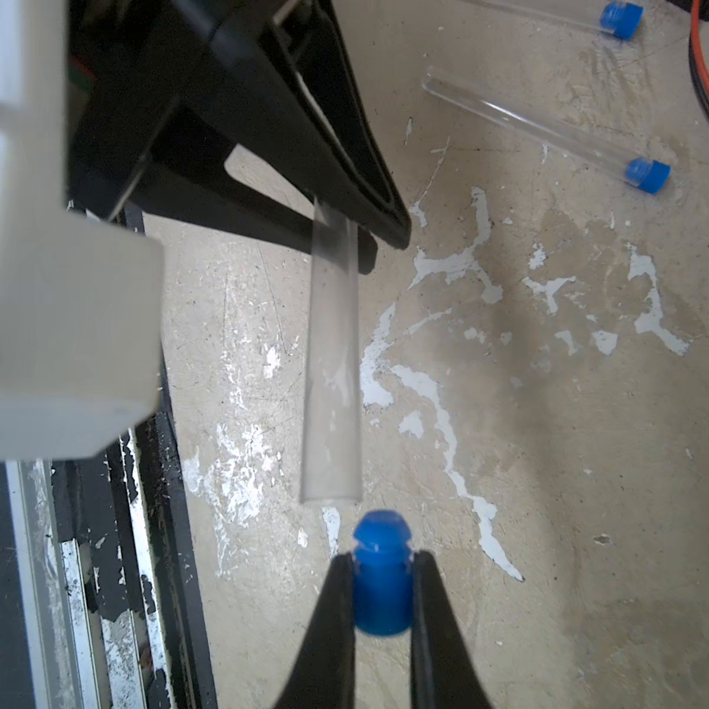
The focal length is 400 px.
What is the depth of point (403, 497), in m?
0.248
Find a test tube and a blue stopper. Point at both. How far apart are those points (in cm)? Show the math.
Test tube: pixel (628, 166), depth ≈ 24.3 cm
Blue stopper: pixel (384, 582), depth ≈ 8.5 cm
Difference across the image ≈ 21.5 cm
Depth difference = 24.3 - 8.5 = 15.8 cm
Total distance = √(difference across the image² + depth difference²) = √(21.5² + 15.8²) = 26.7 cm
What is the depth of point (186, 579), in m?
0.258
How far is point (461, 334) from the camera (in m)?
0.252
